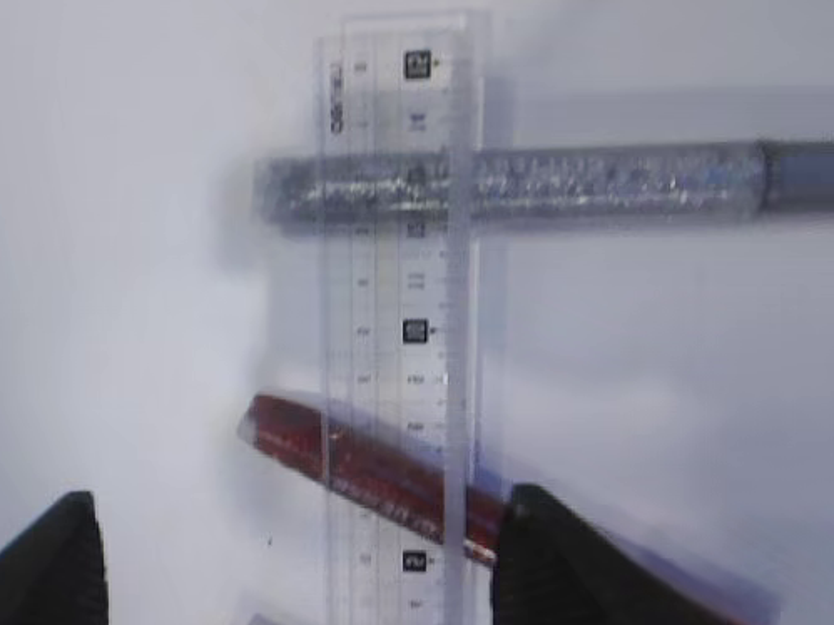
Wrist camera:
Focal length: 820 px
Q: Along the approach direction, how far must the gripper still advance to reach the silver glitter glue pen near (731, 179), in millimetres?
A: 51 mm
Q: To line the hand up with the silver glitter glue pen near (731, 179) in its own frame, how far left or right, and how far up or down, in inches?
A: 3.3 in to the right, 1.4 in up
